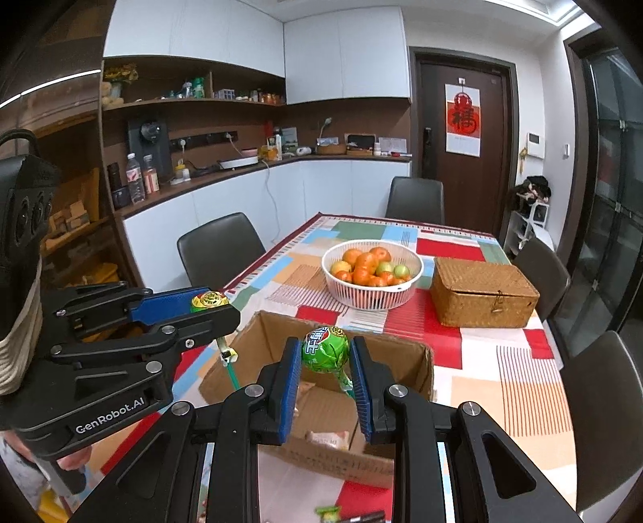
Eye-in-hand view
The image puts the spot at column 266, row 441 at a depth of 2.6 inches.
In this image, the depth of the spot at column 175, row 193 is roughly 36.2 inches.
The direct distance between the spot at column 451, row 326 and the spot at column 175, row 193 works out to 45.2 inches.
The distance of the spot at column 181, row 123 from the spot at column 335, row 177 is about 49.7 inches.
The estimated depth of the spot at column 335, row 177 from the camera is 75.1 inches.
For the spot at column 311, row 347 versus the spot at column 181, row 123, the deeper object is the spot at column 181, row 123.
